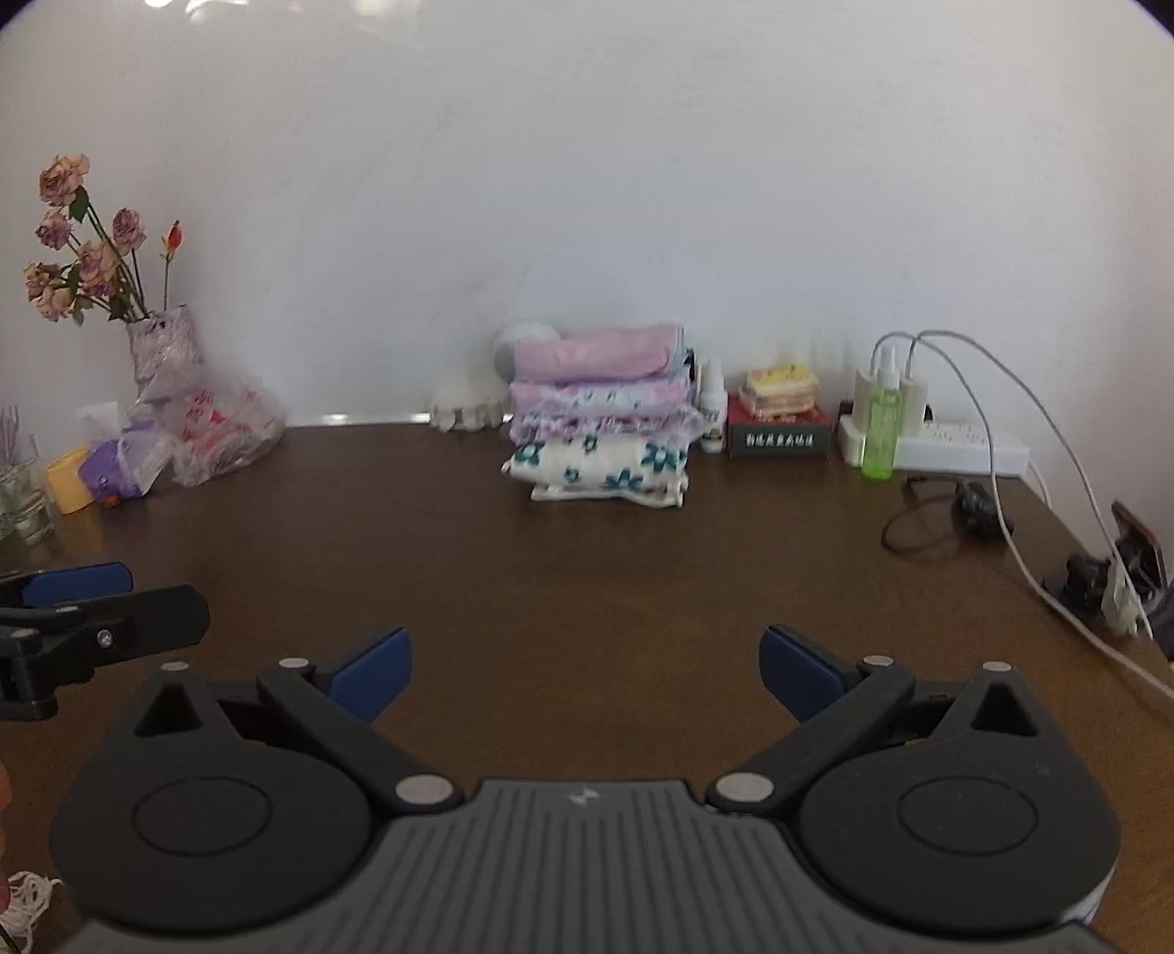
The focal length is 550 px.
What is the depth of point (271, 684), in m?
0.074
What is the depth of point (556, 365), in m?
0.442
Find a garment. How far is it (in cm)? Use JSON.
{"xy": [617, 352], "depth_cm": 43.4}
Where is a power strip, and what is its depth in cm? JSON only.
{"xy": [943, 448], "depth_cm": 45.7}
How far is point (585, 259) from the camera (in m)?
0.584
